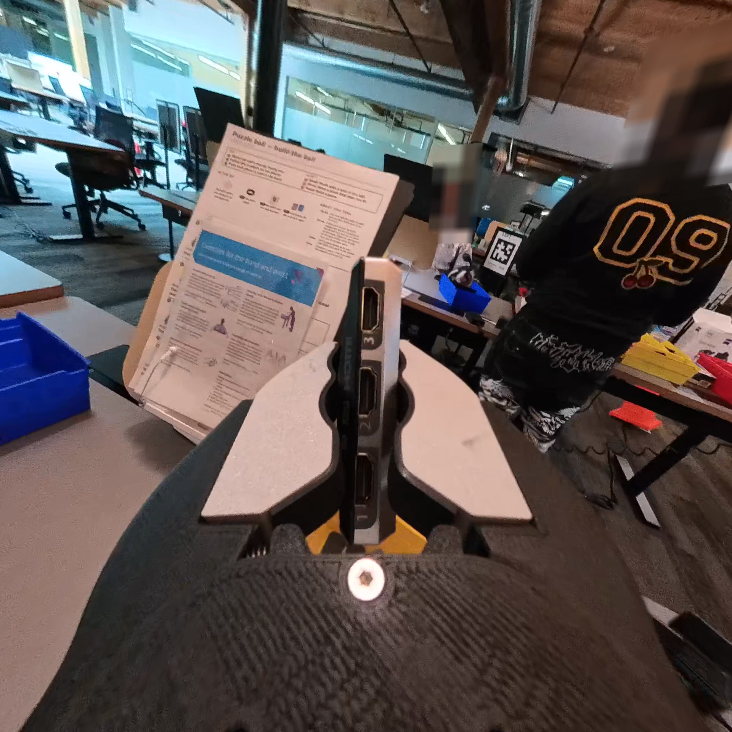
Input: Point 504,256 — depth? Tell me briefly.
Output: The camera is separated from point 504,256 by 2253 millimetres.
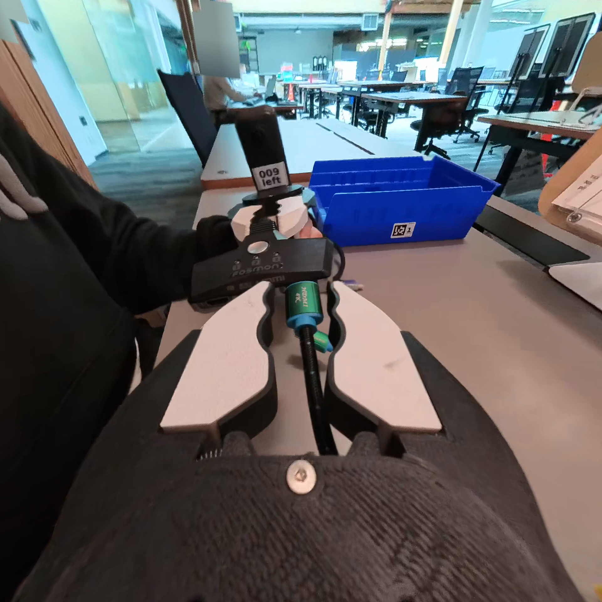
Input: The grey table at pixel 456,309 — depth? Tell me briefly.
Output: The camera is separated from the grey table at pixel 456,309 by 345 millimetres.
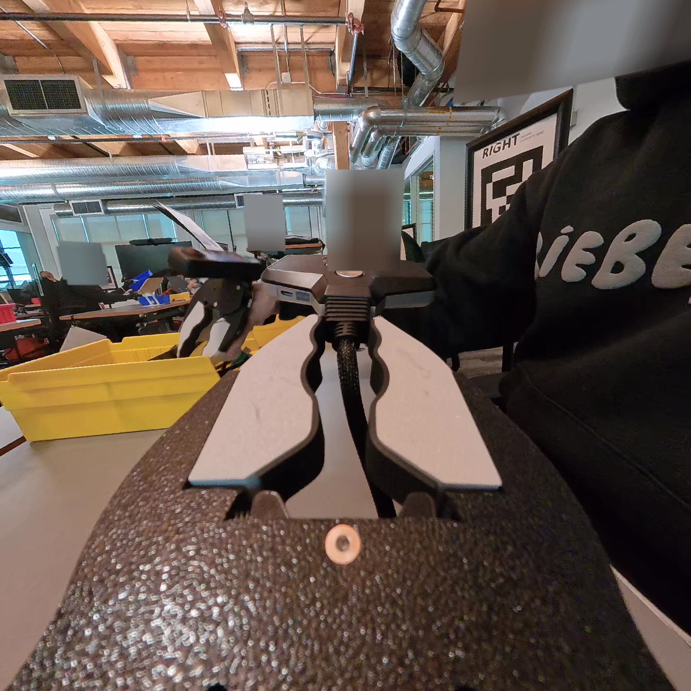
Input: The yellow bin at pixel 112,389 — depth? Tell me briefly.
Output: The camera is separated from the yellow bin at pixel 112,389 by 377 millimetres.
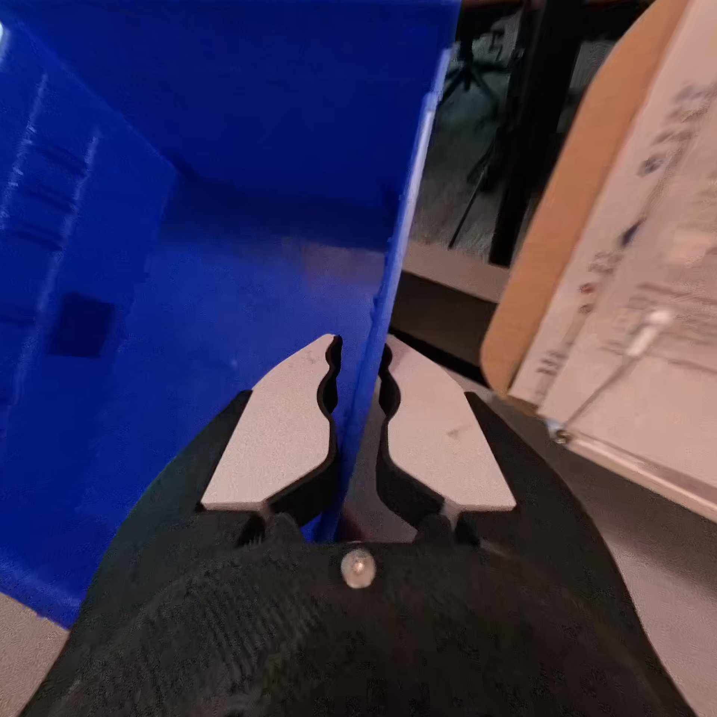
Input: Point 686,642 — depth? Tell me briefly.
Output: The camera is separated from point 686,642 by 222 millimetres.
